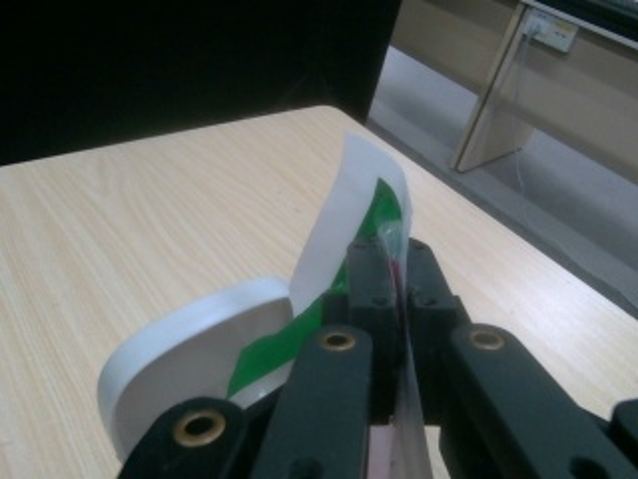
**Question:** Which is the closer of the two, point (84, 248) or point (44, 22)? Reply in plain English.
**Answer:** point (84, 248)

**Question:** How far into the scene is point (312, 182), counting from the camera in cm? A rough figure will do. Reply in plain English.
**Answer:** Around 50 cm.

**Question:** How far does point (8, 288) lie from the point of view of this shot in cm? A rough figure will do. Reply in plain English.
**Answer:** The camera is 34 cm from point (8, 288).

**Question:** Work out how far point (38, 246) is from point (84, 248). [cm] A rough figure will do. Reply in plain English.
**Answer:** Roughly 3 cm.

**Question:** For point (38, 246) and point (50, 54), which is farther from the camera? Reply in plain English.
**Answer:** Point (50, 54).

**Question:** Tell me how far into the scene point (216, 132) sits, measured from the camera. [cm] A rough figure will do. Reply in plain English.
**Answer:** Estimated at 54 cm.

